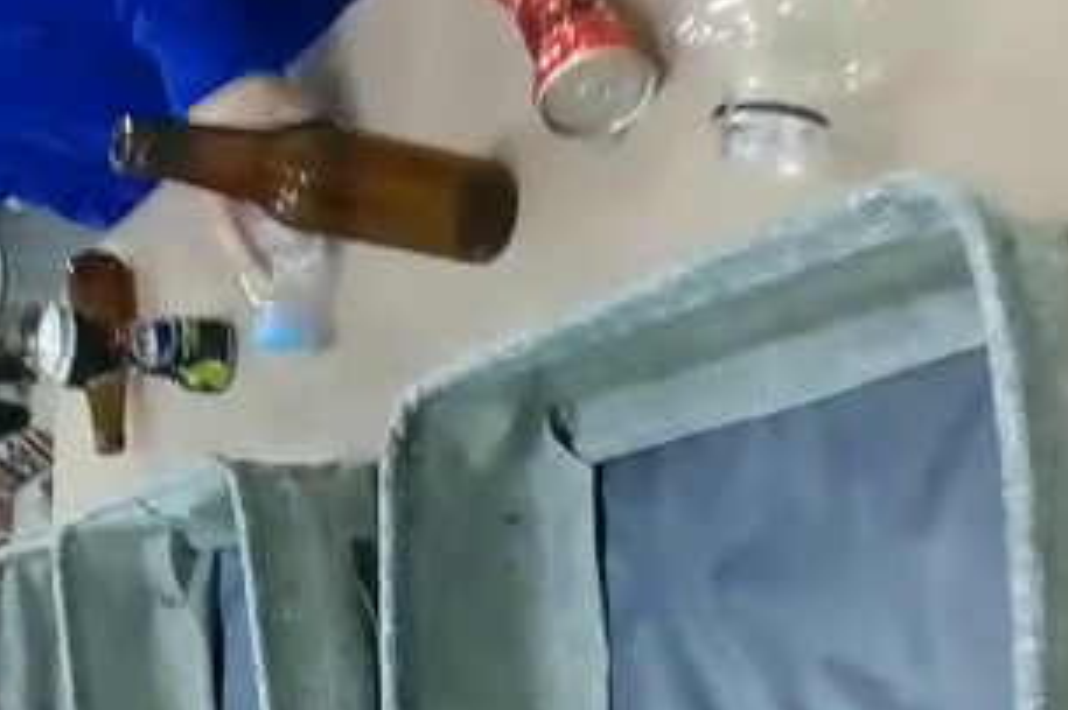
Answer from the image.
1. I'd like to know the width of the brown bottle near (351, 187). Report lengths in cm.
4.8 cm.
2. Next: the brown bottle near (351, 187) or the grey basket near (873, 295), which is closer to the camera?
The grey basket.
